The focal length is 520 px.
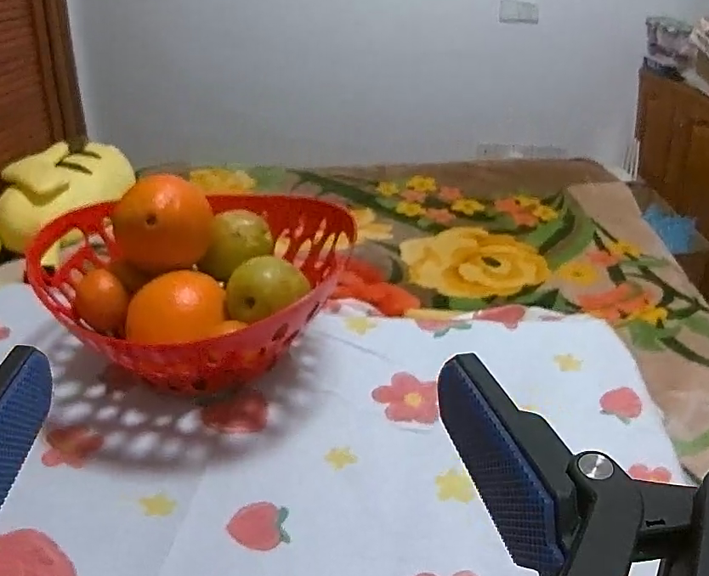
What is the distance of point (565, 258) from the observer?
3.481 ft

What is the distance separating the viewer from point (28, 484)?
27.1cm

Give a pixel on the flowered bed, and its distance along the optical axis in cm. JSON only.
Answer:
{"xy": [496, 240], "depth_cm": 114.1}

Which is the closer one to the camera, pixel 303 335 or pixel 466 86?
pixel 303 335

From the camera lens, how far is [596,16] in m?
1.81

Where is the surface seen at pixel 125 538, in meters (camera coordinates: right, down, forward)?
(-0.120, 0.148, 0.254)

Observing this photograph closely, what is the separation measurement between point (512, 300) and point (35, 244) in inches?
31.71

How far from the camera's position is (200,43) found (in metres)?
1.94

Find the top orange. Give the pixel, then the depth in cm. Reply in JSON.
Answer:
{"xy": [163, 221], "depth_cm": 33.4}

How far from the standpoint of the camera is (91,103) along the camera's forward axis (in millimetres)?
2094

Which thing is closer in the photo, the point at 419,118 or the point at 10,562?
the point at 10,562

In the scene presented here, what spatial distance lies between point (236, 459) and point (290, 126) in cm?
200.1

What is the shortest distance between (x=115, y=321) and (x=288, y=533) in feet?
0.63

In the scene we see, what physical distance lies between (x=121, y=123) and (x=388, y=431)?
7.459ft

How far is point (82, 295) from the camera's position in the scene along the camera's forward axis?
33.7 centimetres

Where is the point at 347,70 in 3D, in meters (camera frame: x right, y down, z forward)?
(-0.008, -0.877, 1.999)

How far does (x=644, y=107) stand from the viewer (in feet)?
6.27

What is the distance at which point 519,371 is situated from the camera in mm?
388

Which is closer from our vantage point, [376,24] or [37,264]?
[37,264]
